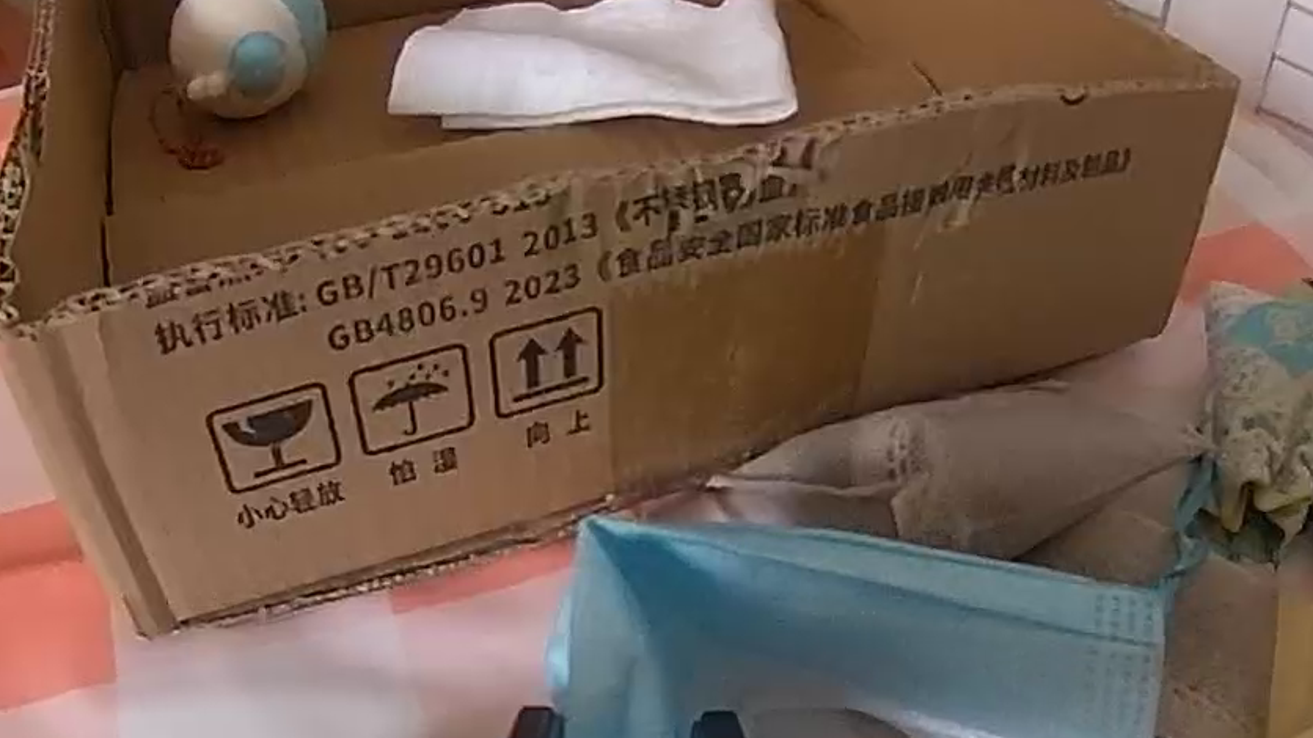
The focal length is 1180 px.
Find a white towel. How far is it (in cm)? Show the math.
Location: (630, 54)
Edge pixels: (392, 92), (785, 45)
Size in the image = √((785 - 392)² + (92 - 45)²) = 396 px
Actual size ≈ 11.0 cm
Depth = focal length × actual size / size in the image = 1180 × 11.0 / 396 = 32.8 cm
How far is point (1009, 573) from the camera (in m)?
0.145
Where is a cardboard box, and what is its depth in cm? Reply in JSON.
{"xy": [308, 350], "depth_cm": 17.5}
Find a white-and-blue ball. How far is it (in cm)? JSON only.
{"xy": [255, 24], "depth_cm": 29.4}
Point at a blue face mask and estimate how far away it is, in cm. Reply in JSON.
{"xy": [1015, 669], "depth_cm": 15.0}
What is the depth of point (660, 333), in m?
0.203
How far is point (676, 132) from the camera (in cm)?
29.8
